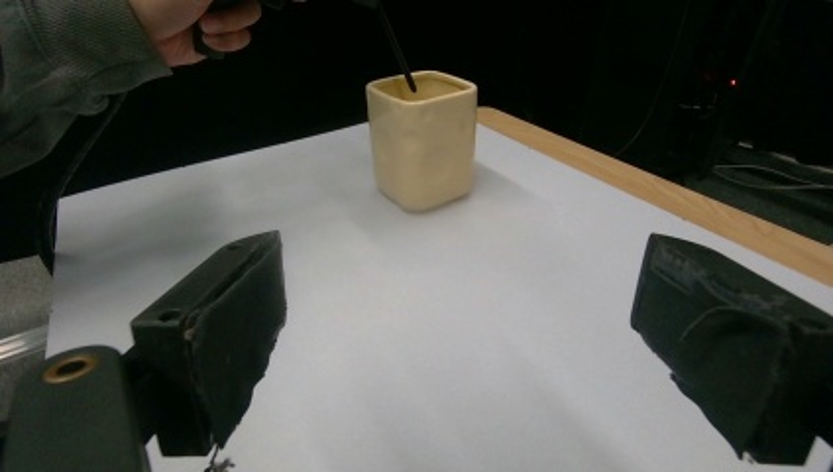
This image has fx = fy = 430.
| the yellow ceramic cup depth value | 36 cm |
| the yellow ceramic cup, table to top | 11 cm |
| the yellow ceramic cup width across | 10 cm |
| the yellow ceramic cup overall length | 14 cm |
